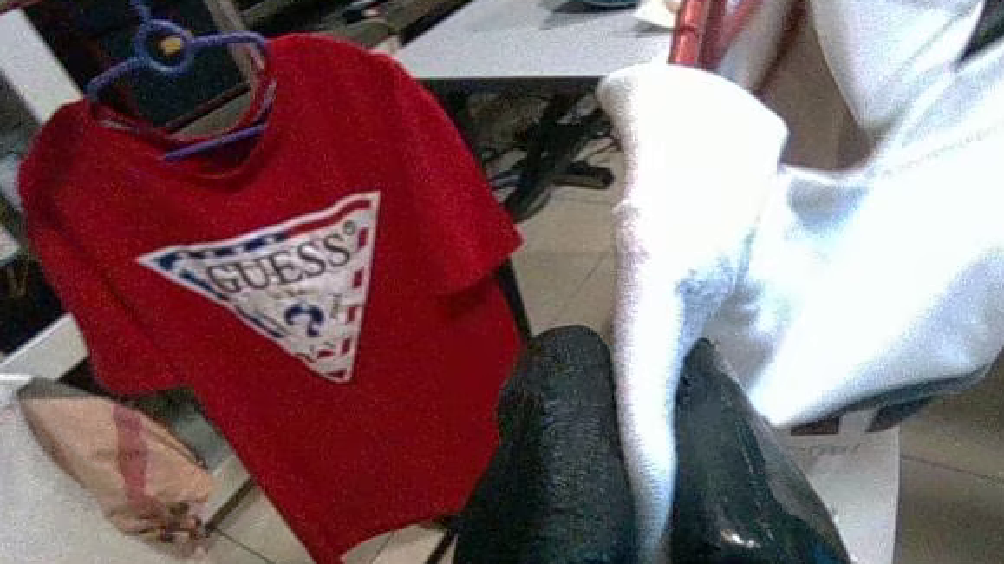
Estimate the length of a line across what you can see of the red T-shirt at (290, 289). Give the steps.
Physical size ≈ 43.1 cm
Endpoints: (124, 393), (479, 173)
Apparent size = √((479 - 124)² + (393 - 173)²) = 418 px
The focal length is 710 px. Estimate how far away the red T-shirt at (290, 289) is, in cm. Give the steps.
Distance from the camera = focal length · physical size / apparent size = 710 · 43.1 / 418 = 73.2 cm
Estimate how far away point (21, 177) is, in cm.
60.3
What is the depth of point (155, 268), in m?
0.676
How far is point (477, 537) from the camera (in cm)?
6.6
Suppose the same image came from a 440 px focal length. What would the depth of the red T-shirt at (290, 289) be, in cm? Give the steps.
Distance from the camera = focal length · physical size / apparent size = 440 · 43.1 / 418 = 45.4 cm
